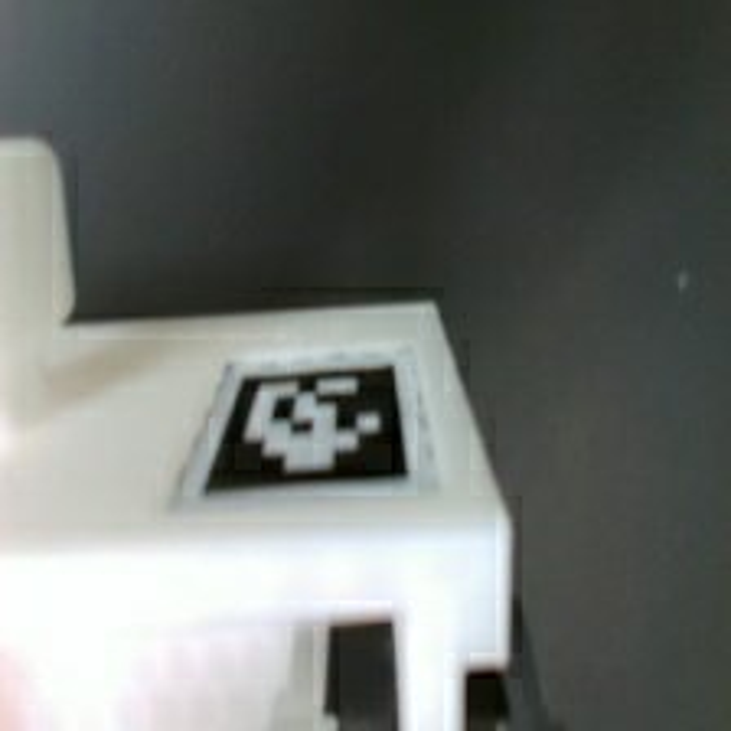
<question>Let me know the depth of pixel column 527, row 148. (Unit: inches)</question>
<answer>It's 5.0 in away.</answer>
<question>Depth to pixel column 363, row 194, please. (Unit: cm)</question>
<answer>Roughly 12.5 cm from the viewpoint.</answer>
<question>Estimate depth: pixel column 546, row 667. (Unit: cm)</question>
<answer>Around 15.3 cm.</answer>
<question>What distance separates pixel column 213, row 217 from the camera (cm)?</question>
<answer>12.3 cm or so.</answer>
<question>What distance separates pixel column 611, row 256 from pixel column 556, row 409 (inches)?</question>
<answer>Roughly 1.0 in.</answer>
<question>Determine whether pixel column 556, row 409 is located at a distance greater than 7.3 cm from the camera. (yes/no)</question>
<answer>yes</answer>
